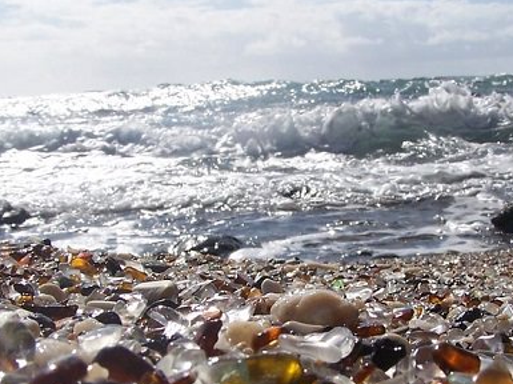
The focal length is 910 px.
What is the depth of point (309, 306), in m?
0.22
